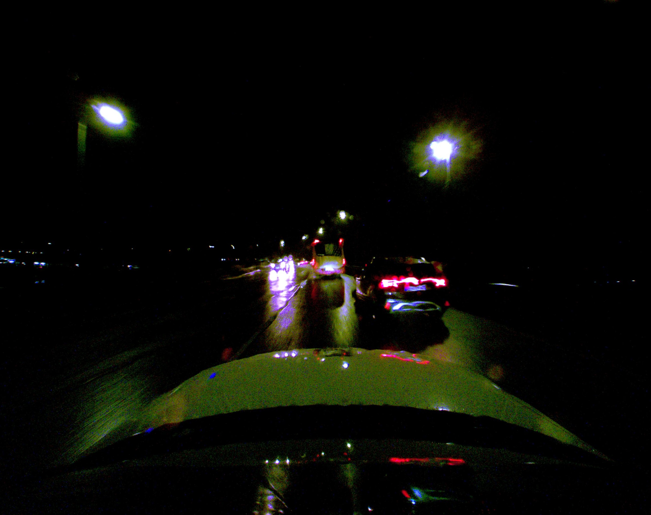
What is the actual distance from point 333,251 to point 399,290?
1353cm

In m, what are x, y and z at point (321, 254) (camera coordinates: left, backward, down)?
(0.66, -18.63, -0.14)

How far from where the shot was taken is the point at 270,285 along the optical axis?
14644 millimetres

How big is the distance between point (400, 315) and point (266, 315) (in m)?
3.64

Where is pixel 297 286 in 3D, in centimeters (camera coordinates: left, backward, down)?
(190, -1405, 170)

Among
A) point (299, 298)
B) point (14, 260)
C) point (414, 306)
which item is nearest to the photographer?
point (414, 306)

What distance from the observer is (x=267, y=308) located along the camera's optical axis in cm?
777

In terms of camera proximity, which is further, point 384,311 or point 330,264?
point 330,264

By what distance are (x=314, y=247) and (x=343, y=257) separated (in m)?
2.34

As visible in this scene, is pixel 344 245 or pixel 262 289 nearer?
pixel 262 289

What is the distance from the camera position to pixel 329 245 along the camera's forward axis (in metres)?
18.7

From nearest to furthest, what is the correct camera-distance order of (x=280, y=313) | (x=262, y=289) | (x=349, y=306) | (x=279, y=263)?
(x=280, y=313) → (x=349, y=306) → (x=262, y=289) → (x=279, y=263)

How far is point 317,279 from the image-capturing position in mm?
18611

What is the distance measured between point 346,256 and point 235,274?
39.5ft

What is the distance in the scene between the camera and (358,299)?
26.5 feet

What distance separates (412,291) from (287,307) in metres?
4.20

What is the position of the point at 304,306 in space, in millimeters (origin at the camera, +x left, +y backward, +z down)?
(851, -8066, 1648)

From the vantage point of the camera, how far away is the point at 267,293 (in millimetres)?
11231

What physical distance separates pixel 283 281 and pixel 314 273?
2572 millimetres

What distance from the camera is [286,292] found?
1167cm

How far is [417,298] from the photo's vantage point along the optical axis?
517cm

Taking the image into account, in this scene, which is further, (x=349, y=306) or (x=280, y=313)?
(x=349, y=306)

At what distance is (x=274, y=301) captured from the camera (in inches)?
355
